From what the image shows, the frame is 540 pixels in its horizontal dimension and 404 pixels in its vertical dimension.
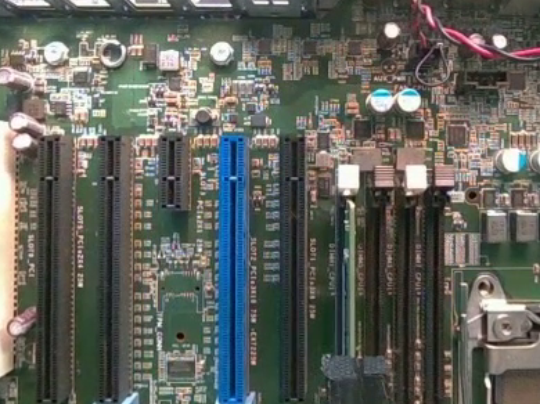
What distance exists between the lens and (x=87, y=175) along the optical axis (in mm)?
199

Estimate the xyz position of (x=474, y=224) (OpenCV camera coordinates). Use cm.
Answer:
(7.2, 0.8, 18.8)

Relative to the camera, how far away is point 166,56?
19.3 centimetres

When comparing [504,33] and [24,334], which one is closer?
[504,33]

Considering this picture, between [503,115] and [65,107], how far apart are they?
155 mm

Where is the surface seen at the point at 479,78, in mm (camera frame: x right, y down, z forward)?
(71, -42, 175)

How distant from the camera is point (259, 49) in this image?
19.2 cm

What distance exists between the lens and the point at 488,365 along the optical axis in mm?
183

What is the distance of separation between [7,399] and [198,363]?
0.068m

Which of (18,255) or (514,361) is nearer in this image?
(514,361)

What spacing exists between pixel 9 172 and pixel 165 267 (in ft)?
0.205

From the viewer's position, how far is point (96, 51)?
0.646ft

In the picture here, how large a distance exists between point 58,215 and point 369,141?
108 mm

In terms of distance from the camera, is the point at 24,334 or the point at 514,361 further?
the point at 24,334

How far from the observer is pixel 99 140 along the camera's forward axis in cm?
18.9

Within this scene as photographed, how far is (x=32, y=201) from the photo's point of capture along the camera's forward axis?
201 millimetres

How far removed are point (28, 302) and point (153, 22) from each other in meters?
0.107

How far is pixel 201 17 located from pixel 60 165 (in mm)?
70

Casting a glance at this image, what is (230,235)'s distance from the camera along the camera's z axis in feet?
0.619

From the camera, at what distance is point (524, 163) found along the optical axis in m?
0.179

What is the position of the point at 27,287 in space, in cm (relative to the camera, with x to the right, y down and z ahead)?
(-8.4, 2.9, 20.2)
